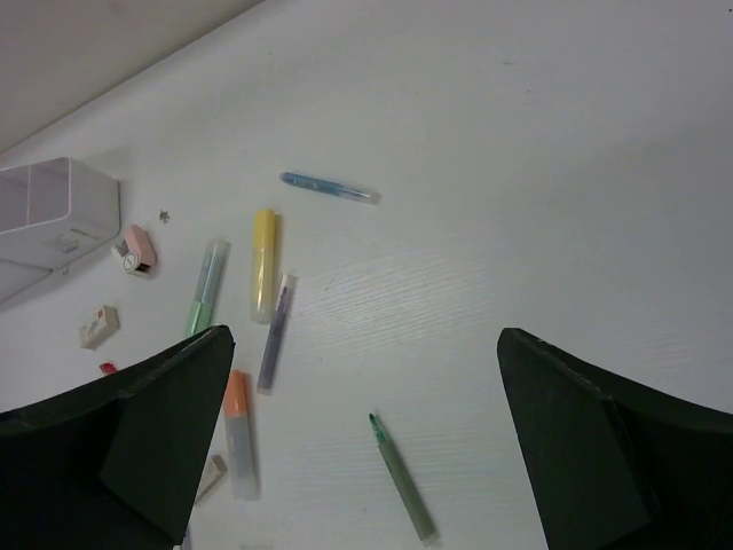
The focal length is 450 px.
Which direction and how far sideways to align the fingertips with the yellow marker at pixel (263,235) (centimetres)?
10.3 cm to the left
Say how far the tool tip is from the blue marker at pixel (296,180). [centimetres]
35.5 cm
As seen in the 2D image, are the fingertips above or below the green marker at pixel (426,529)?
above
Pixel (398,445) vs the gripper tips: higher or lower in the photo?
lower
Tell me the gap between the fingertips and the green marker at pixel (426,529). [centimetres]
26.2 cm
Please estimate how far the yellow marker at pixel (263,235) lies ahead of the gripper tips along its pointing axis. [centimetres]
25.2 cm
